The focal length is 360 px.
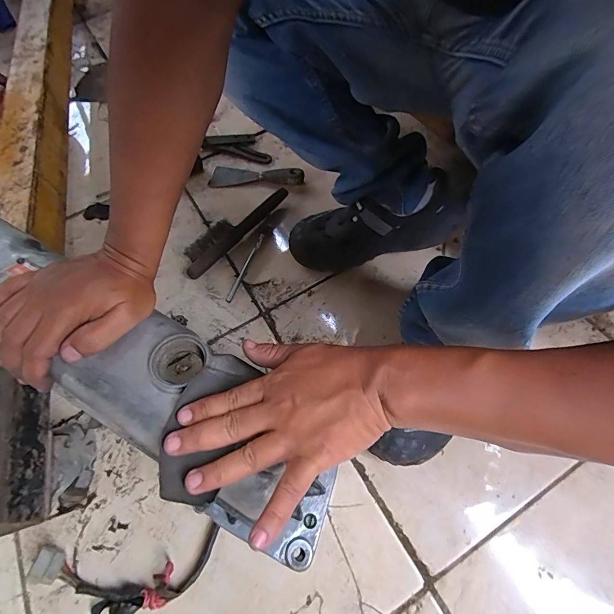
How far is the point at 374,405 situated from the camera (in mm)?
244

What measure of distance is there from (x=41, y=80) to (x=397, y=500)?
847 mm

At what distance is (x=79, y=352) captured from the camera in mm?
292

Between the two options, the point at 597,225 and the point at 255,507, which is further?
the point at 255,507

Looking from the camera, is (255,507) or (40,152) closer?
(255,507)

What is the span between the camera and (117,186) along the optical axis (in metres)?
0.301

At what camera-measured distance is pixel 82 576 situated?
0.418 m

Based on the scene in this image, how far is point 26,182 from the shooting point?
1.655 ft

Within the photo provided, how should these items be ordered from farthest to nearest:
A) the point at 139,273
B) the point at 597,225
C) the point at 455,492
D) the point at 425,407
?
1. the point at 455,492
2. the point at 139,273
3. the point at 425,407
4. the point at 597,225

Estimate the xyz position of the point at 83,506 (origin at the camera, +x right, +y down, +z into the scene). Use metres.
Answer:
(-0.280, 0.250, 0.454)

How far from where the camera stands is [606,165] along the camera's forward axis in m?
0.142

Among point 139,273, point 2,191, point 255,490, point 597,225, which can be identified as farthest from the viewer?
point 2,191

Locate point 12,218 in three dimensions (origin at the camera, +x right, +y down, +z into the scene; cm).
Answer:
(-38.5, -11.6, 47.3)

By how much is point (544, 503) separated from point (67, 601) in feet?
1.824

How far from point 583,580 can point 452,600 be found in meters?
0.140

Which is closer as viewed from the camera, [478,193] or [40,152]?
[478,193]

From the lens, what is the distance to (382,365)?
248mm

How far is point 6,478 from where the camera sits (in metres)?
0.332

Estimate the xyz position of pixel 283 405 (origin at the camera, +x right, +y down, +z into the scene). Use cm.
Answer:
(-1.7, 6.9, 25.6)

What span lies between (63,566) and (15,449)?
6.84 inches

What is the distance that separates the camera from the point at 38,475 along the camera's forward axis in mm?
370

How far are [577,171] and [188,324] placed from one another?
20.64 inches

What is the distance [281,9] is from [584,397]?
41.6 centimetres
